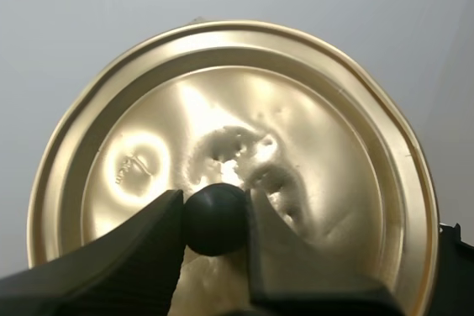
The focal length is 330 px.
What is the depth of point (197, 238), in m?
0.119
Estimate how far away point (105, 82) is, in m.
0.144
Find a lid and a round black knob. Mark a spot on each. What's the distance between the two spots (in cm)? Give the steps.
Lid: at (248, 105), depth ≈ 14.6 cm
Round black knob: at (214, 227), depth ≈ 11.8 cm
Difference across the image ≈ 4.7 cm
Depth difference = 14.6 - 11.8 = 2.8 cm
Straight-line distance = √(difference across the image² + depth difference²) = √(4.7² + 2.8²) = 5.5 cm
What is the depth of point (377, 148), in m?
0.136
